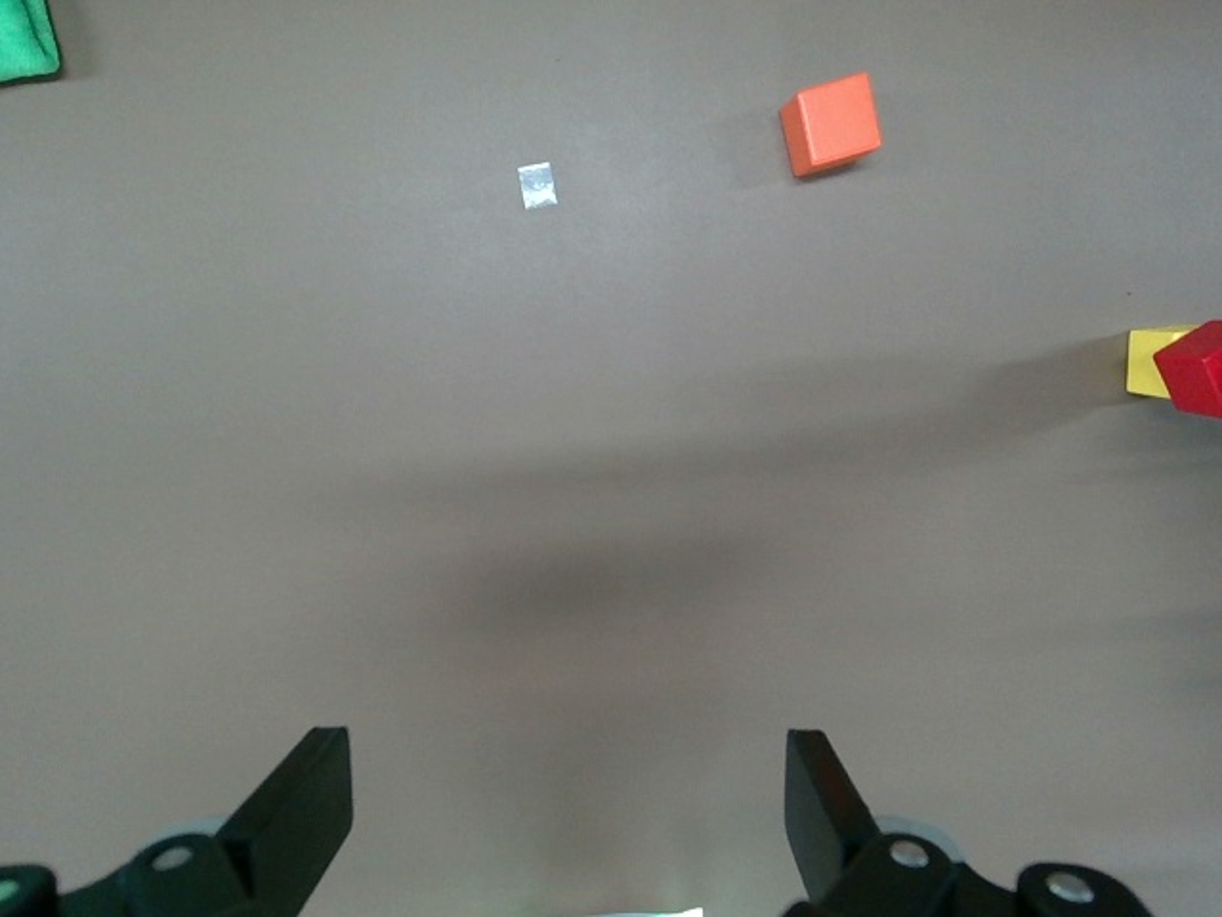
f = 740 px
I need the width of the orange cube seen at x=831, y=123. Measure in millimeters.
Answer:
Best guess: 62 millimeters.
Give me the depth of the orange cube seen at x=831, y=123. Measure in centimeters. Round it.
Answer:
49 centimeters or so.
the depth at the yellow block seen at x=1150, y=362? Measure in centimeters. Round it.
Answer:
The depth is 56 centimeters.
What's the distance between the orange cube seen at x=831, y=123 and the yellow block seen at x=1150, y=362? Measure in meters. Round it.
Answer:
Around 0.31 meters.
